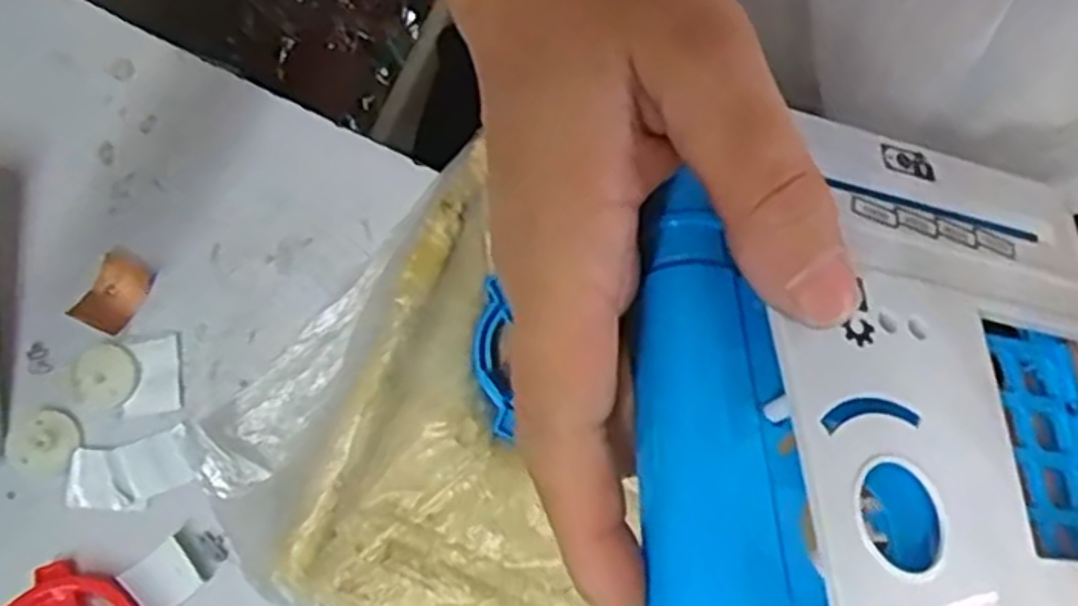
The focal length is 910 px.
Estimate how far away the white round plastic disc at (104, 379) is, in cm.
32.3
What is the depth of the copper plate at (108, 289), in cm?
33.0
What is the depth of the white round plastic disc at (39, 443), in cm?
31.7
